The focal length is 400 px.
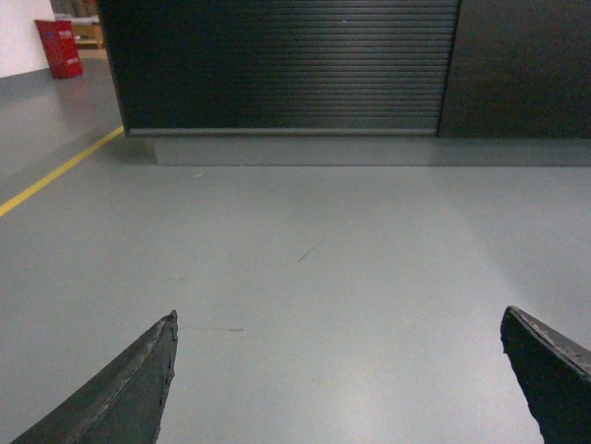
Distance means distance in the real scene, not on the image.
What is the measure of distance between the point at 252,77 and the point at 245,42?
127 mm

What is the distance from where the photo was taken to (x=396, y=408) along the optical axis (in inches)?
28.90

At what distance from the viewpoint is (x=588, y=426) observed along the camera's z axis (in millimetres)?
70

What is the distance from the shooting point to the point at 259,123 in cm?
169.1

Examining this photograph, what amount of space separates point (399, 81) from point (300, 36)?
1.404 ft

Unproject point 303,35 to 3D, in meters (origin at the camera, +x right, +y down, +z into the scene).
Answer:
(0.031, -0.713, 1.536)

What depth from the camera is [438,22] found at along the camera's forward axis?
149.6cm

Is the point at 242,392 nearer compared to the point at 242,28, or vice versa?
the point at 242,392

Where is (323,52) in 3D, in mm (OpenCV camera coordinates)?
(108, -659, 1558)

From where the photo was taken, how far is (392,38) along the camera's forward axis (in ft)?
5.01

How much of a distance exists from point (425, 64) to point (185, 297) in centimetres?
126.1

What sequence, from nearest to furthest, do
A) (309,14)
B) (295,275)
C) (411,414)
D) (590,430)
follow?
(590,430)
(411,414)
(295,275)
(309,14)

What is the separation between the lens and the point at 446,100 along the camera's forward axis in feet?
5.29

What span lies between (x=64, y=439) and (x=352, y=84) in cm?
167.3

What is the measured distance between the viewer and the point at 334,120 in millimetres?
1673

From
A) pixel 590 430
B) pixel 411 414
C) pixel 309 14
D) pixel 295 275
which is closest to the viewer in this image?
pixel 590 430

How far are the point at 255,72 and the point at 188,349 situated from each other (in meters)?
1.15

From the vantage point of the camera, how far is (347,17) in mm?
1502

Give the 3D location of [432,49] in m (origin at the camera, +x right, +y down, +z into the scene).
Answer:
(0.529, -0.665, 1.538)

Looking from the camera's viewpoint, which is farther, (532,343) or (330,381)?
(330,381)

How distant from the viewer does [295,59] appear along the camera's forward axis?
157.3 cm

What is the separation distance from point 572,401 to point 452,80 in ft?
5.62

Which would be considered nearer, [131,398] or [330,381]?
[131,398]
